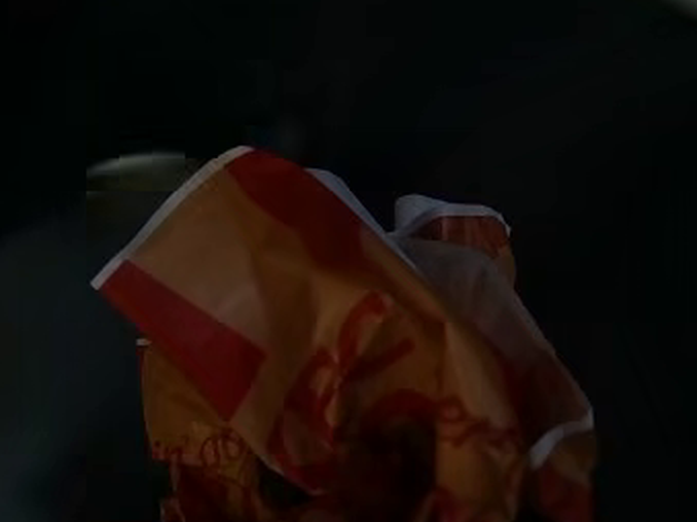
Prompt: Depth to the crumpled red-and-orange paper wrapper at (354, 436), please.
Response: Around 6.9 centimeters.

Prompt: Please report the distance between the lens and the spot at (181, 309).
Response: Around 7.2 centimeters.

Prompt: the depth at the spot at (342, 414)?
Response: That's 6.9 centimeters.

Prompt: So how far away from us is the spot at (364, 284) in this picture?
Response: The camera is 6.9 centimeters from the spot at (364, 284).

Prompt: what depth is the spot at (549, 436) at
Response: About 6.7 centimeters from the camera.

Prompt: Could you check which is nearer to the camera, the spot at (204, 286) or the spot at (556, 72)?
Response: Going with the spot at (204, 286).

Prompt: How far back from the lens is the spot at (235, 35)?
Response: Around 61.9 centimeters.

